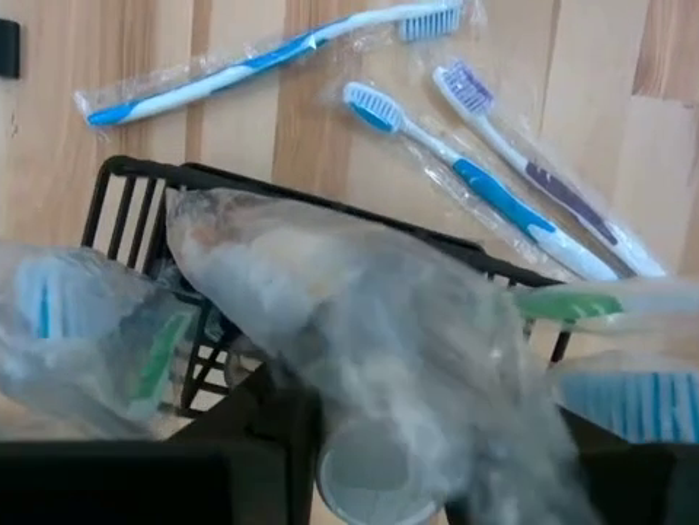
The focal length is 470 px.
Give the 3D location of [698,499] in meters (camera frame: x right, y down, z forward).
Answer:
(0.026, 0.018, 0.037)

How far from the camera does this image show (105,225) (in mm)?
232

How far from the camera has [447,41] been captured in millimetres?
235

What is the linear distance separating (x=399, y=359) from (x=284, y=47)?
0.608ft

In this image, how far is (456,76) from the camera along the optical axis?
0.227 metres

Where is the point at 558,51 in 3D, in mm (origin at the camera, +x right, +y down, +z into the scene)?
(104, -105, 241)

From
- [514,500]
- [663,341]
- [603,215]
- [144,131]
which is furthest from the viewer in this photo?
[663,341]

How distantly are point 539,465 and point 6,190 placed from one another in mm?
262

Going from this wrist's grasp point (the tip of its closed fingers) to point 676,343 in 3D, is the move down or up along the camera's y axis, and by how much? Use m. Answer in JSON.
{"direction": "down", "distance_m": 0.027}

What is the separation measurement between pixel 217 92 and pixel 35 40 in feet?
0.291

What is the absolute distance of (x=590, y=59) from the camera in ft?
0.797

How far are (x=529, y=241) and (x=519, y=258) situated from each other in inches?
0.41

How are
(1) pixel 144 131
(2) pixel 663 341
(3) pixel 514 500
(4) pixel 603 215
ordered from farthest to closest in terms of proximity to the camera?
(2) pixel 663 341 > (4) pixel 603 215 > (1) pixel 144 131 > (3) pixel 514 500

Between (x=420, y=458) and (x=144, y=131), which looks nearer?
(x=420, y=458)

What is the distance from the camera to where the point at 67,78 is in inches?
8.68

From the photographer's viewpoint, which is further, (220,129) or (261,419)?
(220,129)

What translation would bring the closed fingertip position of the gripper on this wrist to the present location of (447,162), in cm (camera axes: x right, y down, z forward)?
(4.5, -7.0, 13.4)

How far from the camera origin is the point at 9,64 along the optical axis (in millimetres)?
215

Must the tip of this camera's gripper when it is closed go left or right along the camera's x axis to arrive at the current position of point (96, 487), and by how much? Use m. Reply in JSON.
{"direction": "left", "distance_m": 0.024}

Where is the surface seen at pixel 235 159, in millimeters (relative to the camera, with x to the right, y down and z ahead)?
(-57, -51, 233)

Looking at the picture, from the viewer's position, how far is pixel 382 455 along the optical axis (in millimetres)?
73

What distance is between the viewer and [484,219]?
0.249m

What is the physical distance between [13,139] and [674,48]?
1.087 ft

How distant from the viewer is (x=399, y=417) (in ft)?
0.240

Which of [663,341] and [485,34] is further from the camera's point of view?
[663,341]

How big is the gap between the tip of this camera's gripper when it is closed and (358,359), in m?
0.023

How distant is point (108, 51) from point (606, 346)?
1.004 ft
